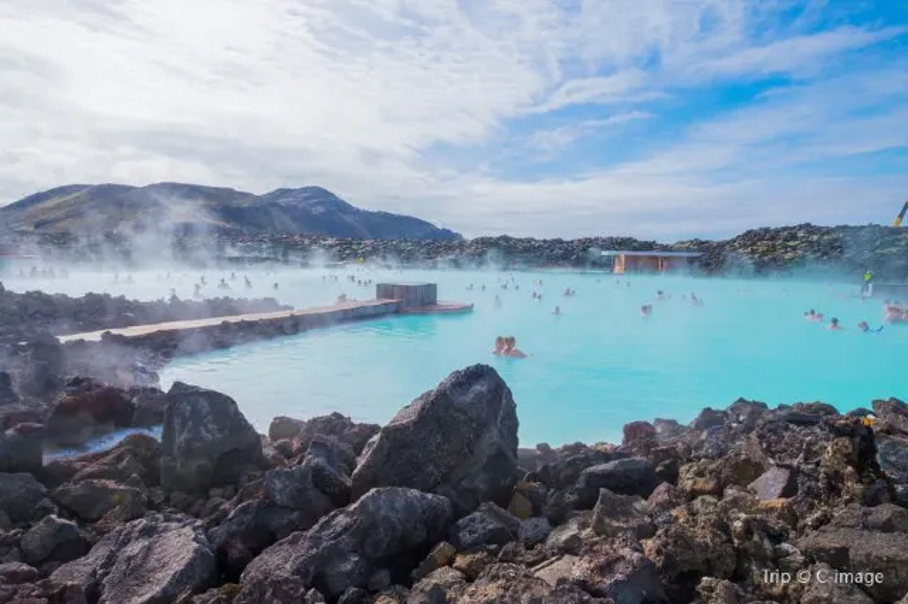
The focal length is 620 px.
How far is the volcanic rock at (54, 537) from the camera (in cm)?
294.5
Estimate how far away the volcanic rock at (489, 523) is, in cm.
285.5
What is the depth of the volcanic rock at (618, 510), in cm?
282.8
